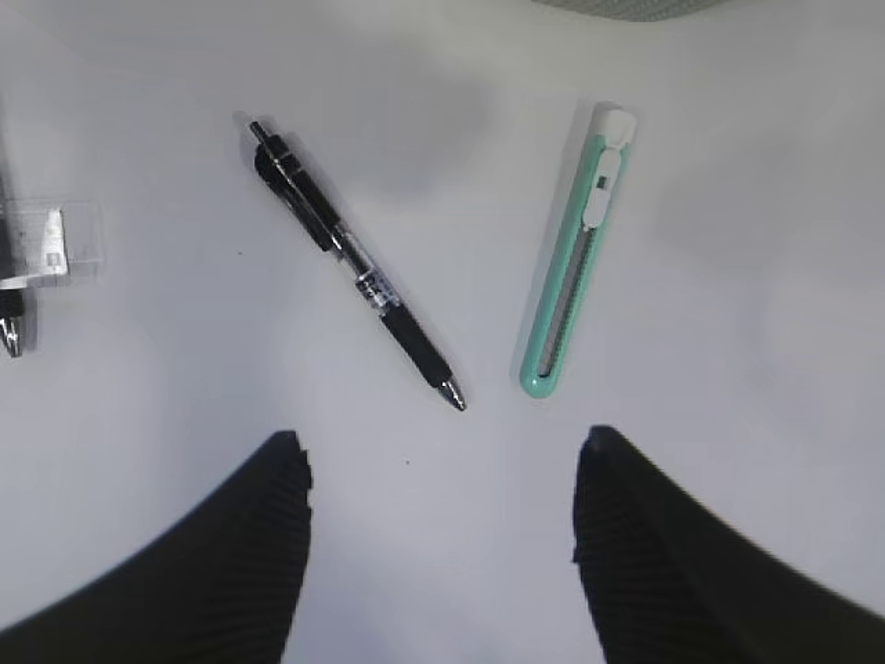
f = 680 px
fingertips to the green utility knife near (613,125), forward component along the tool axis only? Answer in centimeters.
The green utility knife: 19.1 centimetres.
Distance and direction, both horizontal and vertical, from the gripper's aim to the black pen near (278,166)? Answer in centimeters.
6.0 centimetres left and 1.1 centimetres up, then it's aligned.
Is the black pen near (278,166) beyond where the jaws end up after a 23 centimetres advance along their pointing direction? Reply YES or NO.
NO
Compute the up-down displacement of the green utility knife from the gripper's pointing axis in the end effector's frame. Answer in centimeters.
You need 2.4 centimetres up.
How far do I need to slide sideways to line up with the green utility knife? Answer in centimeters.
It's 7.7 centimetres right.
